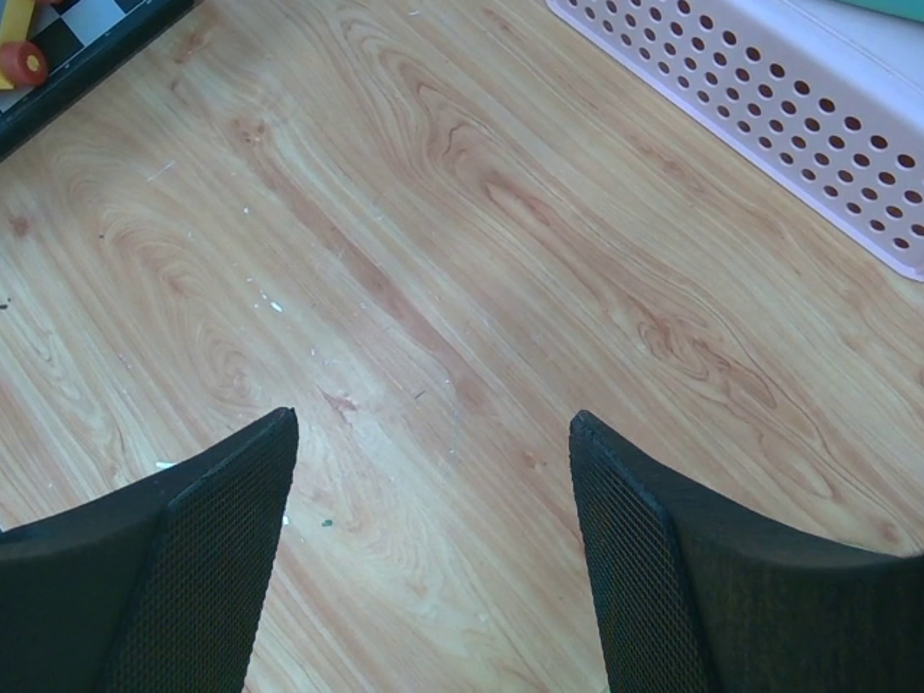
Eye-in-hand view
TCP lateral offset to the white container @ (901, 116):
right: 8.0 inches
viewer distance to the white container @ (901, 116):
10.8 inches
